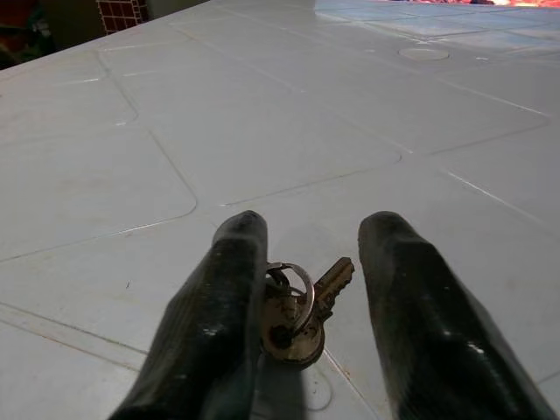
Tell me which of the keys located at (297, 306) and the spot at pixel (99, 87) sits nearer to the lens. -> The keys located at (297, 306).
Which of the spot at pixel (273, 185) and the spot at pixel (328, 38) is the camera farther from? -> The spot at pixel (328, 38).
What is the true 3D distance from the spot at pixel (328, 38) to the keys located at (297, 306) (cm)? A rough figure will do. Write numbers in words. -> Thirty-seven centimetres.
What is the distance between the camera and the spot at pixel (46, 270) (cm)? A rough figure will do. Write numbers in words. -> Thirteen centimetres.
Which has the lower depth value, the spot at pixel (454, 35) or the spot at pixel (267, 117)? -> The spot at pixel (267, 117).
